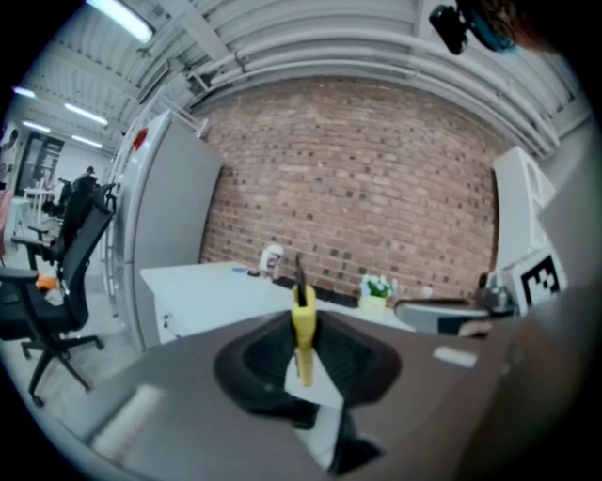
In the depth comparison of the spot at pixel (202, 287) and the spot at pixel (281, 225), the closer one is the spot at pixel (202, 287).
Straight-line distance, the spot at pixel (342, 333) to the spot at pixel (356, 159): 36.3 inches.
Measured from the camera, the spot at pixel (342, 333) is 2.7 inches away.
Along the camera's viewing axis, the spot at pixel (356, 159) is 29.4 inches out.
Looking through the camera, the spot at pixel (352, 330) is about 2.7 inches away.
